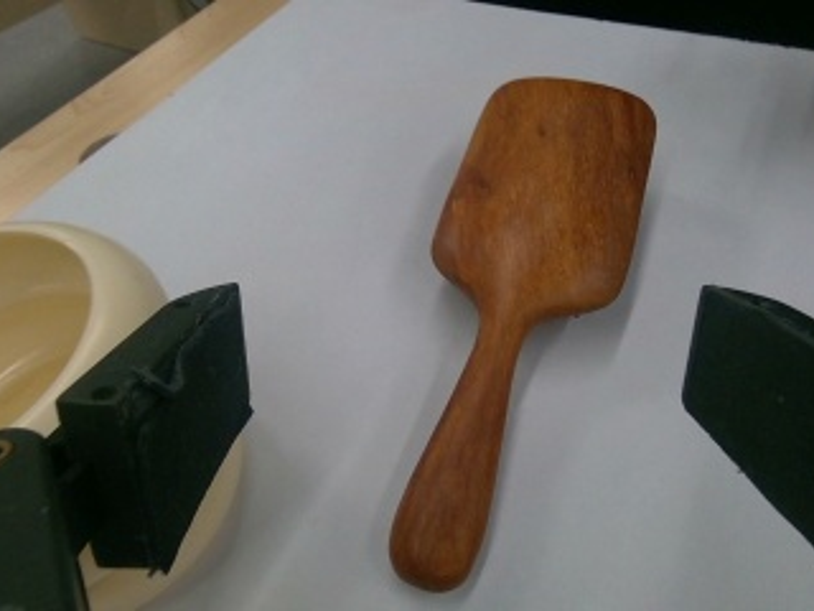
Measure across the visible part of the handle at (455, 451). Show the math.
True size ≈ 2.5 cm
Opposite edges: (430, 442), (497, 467)
Size in pixels = √((497 - 430)² + (467 - 442)²) = 72 px
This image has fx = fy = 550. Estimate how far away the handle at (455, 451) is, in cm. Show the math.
Depth = focal length × true size / size in pixels = 550 × 2.5 / 72 = 19.1 cm
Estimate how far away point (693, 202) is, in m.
0.292
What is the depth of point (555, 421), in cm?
22.2
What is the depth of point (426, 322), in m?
0.255
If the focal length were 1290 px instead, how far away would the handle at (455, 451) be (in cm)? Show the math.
Depth = focal length × true size / size in pixels = 1290 × 2.5 / 72 = 44.8 cm
